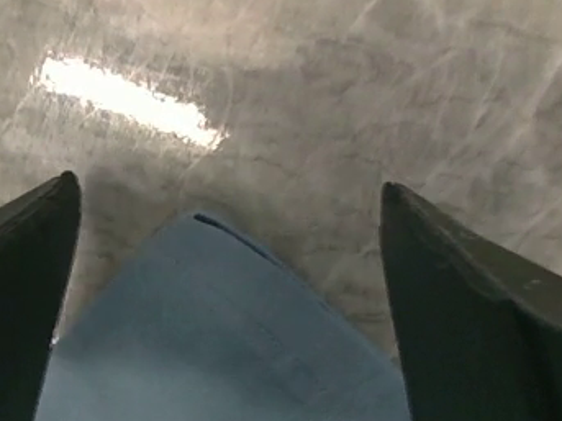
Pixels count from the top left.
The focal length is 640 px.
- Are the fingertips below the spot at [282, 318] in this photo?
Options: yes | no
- no
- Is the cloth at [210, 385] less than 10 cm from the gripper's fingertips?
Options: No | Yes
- Yes
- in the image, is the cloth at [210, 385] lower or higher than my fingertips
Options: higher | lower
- lower
